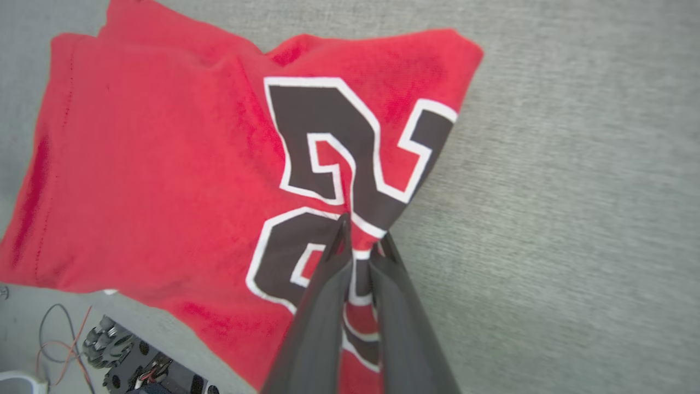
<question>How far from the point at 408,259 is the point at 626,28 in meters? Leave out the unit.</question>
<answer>0.122</answer>
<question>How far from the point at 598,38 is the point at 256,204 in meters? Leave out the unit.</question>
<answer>0.161</answer>
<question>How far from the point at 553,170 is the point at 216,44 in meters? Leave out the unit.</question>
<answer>0.170</answer>
